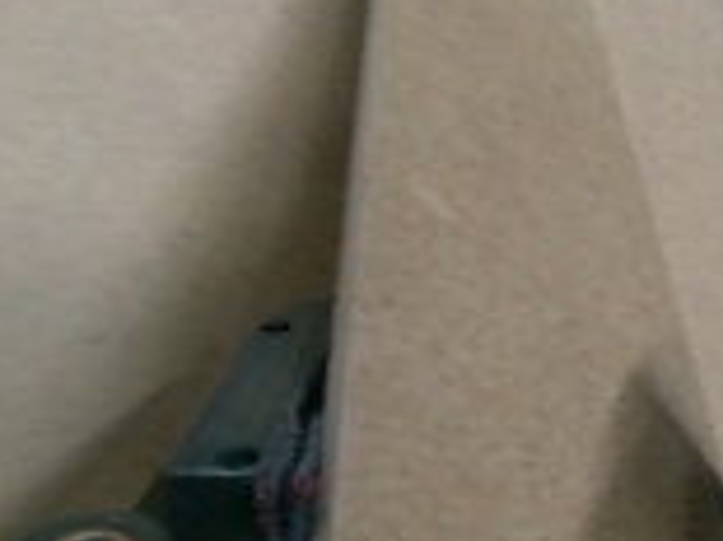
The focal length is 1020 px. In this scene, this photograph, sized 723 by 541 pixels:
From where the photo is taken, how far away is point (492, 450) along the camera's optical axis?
0.298 ft

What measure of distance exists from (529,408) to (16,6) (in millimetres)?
76

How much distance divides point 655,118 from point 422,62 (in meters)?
0.062

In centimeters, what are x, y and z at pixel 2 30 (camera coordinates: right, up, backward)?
(-4.1, 2.7, -12.2)

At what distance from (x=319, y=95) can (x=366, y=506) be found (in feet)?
0.272

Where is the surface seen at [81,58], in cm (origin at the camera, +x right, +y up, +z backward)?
(-3.3, 2.5, -12.7)

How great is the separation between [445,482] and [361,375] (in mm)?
14

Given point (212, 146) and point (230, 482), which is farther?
point (212, 146)

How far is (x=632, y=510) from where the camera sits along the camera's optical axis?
9.1 cm

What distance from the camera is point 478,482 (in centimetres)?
8.7

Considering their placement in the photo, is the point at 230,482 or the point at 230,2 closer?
the point at 230,482

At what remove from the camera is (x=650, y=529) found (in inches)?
3.56

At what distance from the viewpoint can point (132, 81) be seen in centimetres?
13.0

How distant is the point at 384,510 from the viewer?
76 mm

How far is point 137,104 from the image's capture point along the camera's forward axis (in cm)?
13.0

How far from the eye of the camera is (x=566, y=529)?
0.084 metres

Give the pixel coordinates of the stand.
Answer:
(496, 258)
